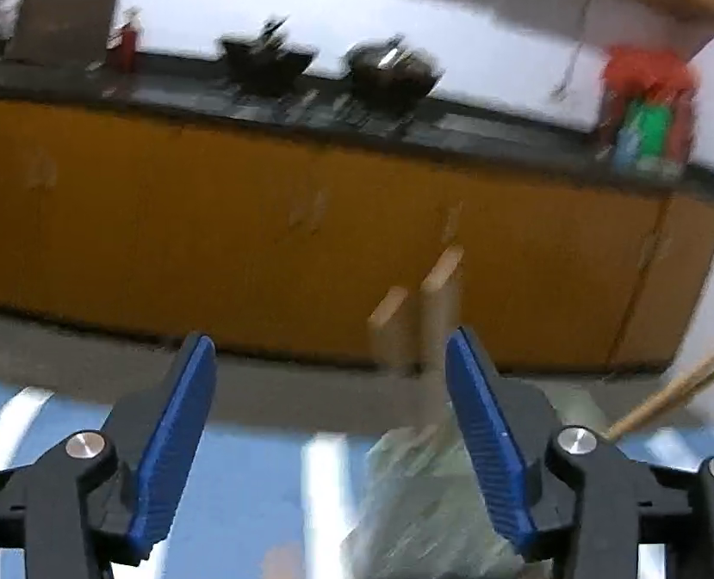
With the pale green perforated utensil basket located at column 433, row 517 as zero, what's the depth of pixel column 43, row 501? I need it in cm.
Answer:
-22 cm
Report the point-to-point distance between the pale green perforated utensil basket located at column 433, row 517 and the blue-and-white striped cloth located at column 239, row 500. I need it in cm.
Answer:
16 cm
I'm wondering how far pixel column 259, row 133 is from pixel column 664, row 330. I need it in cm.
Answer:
165 cm
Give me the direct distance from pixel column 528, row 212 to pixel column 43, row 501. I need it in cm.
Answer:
159 cm
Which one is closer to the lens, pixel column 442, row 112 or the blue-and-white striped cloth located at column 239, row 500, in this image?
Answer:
the blue-and-white striped cloth located at column 239, row 500
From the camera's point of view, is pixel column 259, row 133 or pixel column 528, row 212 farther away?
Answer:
pixel column 528, row 212
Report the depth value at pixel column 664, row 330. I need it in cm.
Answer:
183 cm
